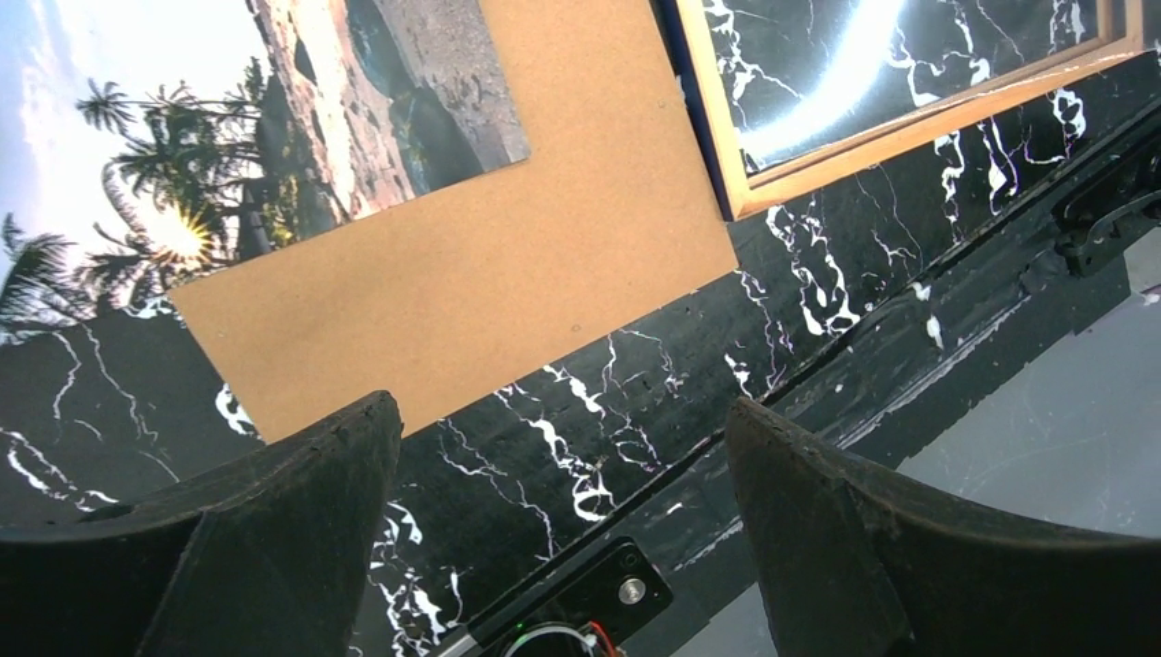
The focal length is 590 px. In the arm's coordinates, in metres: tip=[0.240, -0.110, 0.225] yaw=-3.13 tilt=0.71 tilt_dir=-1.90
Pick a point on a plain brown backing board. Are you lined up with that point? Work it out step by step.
Plain brown backing board: pixel (425, 304)
Where the gripper would land if it went straight down: (465, 291)
Error right in the picture ≈ -0.023 m
Error up in the picture ≈ -0.007 m
Picture right, in the arm's axes = (cos(yaw), sin(yaw)) = (cos(-3.13), sin(-3.13)) = (-1.000, -0.012)
Picture up, in the arm's axes = (-sin(yaw), cos(yaw)) = (0.012, -1.000)
Move = error right × picture right + error up × picture up = -0.023 × (-1.000, -0.012) + (-0.007) × (0.012, -1.000) = (0.023, 0.007) m
Target = tip + move = (0.240, -0.110) + (0.023, 0.007) = (0.263, -0.103) m
Length of the move = √(0.023² + 0.007²) = 0.024 m
Lined up (within 0.02 m)? 0.024 ≥ 0.02, so no
